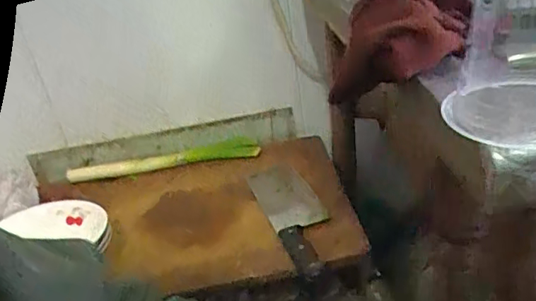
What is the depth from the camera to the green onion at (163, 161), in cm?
89.3
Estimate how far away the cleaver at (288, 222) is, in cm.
75.4
